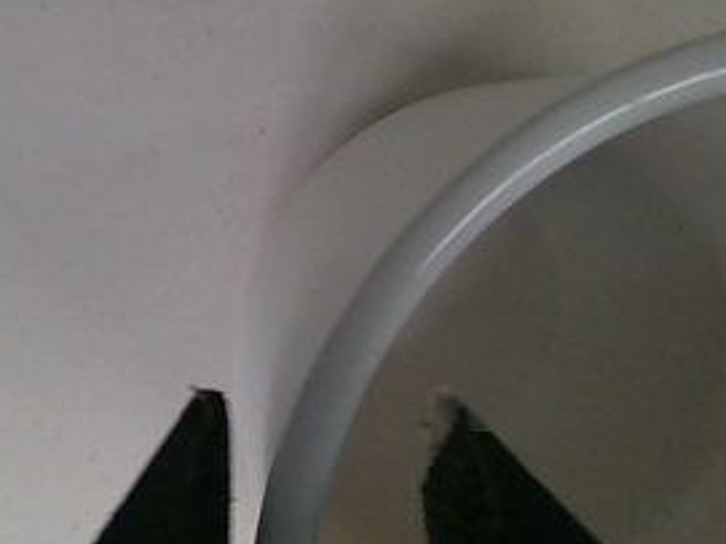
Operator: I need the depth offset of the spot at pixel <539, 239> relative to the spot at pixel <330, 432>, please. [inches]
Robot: About 3.5 in further away.
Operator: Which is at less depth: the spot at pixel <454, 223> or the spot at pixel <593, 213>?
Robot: The spot at pixel <454, 223> is nearer the lens.
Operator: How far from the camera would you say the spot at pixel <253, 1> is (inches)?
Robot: 6.3 in or so.
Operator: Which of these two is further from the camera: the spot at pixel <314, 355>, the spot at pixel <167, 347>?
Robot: It's the spot at pixel <167, 347>.
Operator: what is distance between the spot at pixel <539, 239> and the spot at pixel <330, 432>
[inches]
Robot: About 3.7 in.
